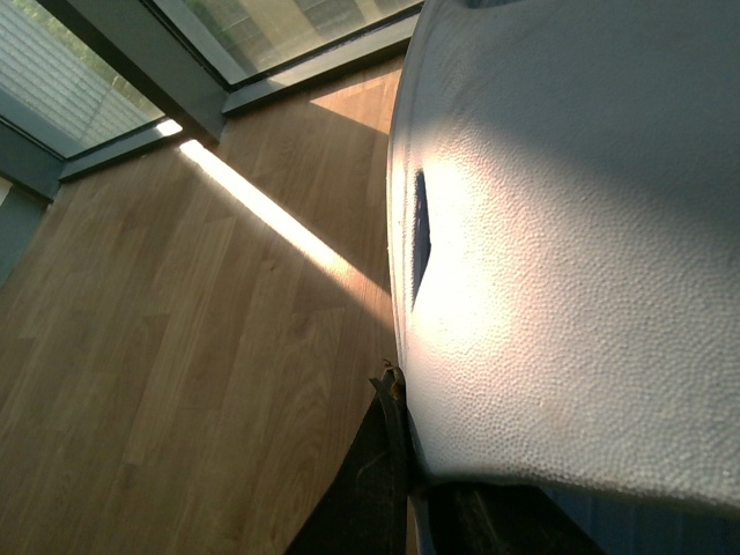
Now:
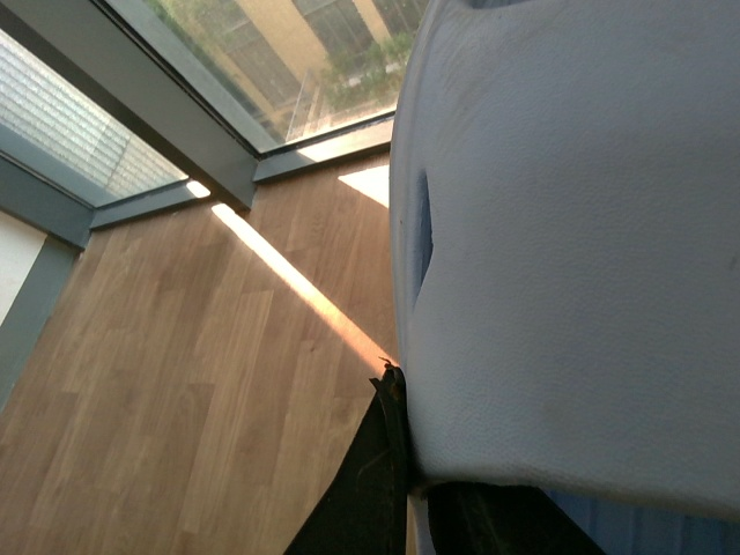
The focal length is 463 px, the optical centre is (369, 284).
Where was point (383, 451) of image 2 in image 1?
on the gripper
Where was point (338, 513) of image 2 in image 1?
on the gripper
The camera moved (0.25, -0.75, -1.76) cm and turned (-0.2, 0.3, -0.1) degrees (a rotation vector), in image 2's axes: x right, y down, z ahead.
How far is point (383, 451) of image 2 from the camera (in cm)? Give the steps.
Match in image 1: it moves with the camera, so can't triangulate
Estimated depth ≈ 7.0 cm
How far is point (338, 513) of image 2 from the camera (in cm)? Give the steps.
Match in image 1: it moves with the camera, so can't triangulate
Estimated depth ≈ 6.1 cm
